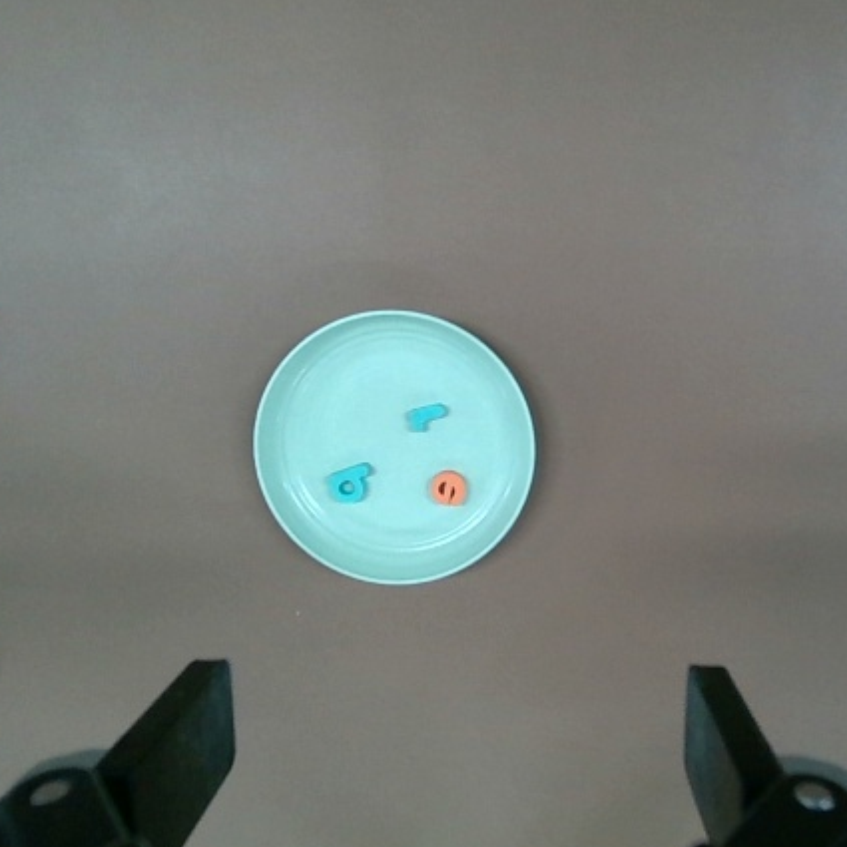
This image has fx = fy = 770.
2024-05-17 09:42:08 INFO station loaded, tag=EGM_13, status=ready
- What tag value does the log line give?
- The tag is EGM_13.
- Left or right of the gripper: the green plate seen at <325, 429>? Tell me briefly.
- For the green plate seen at <325, 429>, it's left.
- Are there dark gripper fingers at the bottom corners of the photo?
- Yes, one in each corner.
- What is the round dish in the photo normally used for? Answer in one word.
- Eating
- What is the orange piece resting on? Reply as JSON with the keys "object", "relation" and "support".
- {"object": "orange piece", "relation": "on", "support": "plate"}
